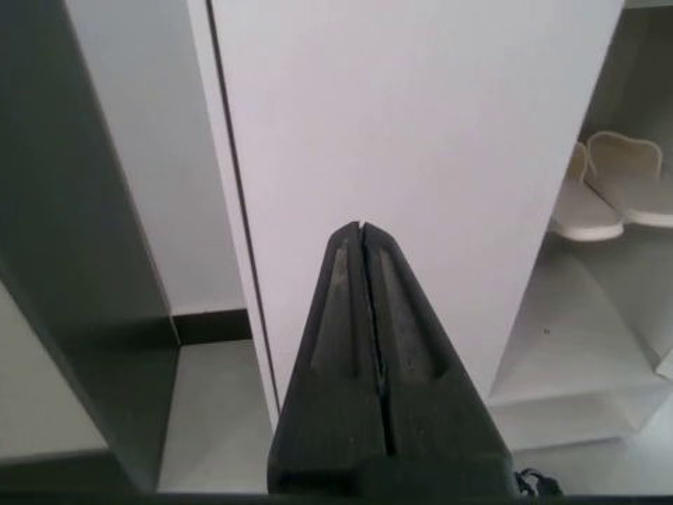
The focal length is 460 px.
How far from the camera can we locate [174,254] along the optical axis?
662 millimetres

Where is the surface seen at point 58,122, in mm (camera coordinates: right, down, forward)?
(-262, -122, 424)

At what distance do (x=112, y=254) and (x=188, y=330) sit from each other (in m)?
0.260

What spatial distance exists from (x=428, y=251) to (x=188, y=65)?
1.138 feet

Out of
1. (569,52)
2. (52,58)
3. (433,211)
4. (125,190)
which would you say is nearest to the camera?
(569,52)

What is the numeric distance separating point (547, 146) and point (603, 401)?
1.561 feet

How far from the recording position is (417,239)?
0.361m

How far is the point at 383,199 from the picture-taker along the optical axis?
334 millimetres

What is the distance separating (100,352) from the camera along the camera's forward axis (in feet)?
1.539

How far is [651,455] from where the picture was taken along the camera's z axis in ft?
2.039

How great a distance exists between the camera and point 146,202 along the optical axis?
60.6cm

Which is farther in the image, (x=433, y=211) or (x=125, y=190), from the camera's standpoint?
(x=125, y=190)

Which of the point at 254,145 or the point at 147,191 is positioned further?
the point at 147,191

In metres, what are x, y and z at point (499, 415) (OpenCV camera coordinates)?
(0.223, 0.223, 0.628)

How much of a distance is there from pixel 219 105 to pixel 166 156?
0.331 m

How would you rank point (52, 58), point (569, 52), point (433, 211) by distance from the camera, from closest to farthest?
point (569, 52) < point (433, 211) < point (52, 58)

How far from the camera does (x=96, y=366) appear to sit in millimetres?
455

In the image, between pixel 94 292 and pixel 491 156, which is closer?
pixel 491 156

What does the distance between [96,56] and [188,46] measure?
10.1cm

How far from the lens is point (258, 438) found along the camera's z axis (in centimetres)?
64.0

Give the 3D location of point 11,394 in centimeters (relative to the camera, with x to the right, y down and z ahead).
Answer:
(-30.0, 13.2, 41.2)

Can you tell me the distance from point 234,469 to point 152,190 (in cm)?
38.8

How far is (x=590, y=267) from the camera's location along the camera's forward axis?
0.678m
